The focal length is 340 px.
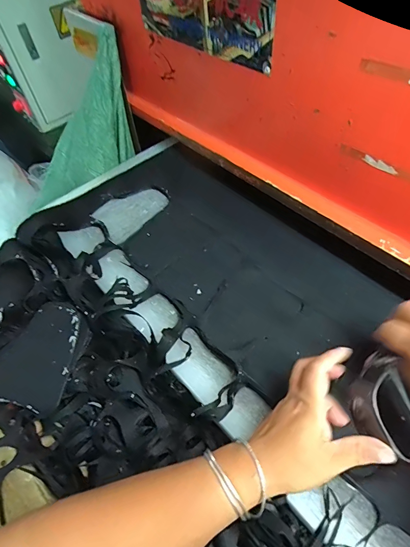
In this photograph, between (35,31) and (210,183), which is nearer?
(210,183)

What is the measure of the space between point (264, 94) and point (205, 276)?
0.267 meters

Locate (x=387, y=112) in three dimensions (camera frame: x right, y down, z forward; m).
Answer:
(0.191, -0.168, 0.350)

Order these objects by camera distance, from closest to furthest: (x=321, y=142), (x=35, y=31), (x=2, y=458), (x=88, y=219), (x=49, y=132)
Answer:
1. (x=2, y=458)
2. (x=321, y=142)
3. (x=88, y=219)
4. (x=35, y=31)
5. (x=49, y=132)

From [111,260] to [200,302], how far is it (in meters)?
0.167

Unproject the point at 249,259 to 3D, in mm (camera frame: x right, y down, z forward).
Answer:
(69, -21, 521)

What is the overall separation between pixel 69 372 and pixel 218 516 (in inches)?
9.66

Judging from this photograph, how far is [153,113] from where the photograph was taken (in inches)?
26.27

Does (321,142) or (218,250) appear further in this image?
(218,250)

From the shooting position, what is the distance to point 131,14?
0.625m

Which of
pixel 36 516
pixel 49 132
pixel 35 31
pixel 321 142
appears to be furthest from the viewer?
pixel 49 132

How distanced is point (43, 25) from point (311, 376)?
112.3 cm

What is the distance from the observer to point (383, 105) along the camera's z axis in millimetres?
349

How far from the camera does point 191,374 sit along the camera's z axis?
0.426 m

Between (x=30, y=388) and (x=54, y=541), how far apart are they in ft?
0.709

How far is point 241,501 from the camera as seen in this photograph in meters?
0.287

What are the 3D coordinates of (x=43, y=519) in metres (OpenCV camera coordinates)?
(-0.127, 0.193, 0.264)

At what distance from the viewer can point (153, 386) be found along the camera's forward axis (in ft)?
1.457

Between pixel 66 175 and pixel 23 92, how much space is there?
44.5cm

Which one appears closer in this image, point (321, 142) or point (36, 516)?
point (36, 516)

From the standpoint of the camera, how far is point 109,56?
23.46 inches

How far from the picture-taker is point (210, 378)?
422 mm

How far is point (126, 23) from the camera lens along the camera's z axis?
621mm
